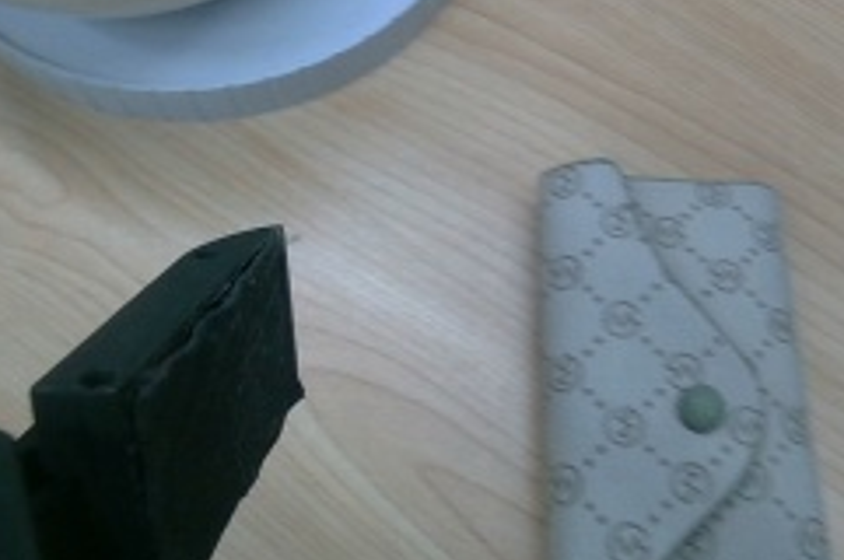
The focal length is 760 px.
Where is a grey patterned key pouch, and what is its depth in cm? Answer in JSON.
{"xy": [684, 505], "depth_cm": 15.9}
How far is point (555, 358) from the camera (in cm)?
17.6
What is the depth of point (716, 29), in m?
0.243
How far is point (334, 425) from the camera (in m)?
0.187
